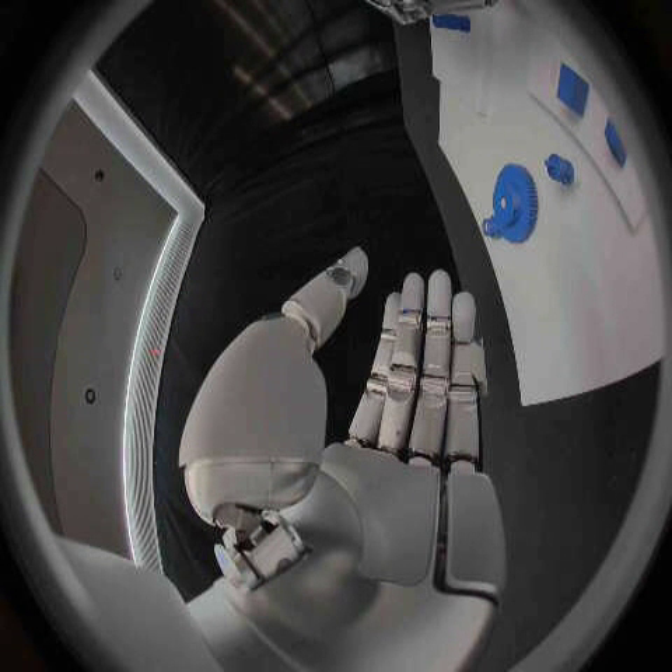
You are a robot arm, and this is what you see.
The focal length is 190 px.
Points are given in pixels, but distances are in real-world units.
Question: Work out how far the spot at x=233, y=249 is from the spot at x=219, y=216. Round it.
Answer: 44 cm

Question: What depth would a depth sensor at the camera report for the spot at x=370, y=140? Round it.
Answer: 96 cm

Question: Tell me how far into the scene the spot at x=171, y=346 sits, measured from the camera. Round it.
Answer: 118 cm

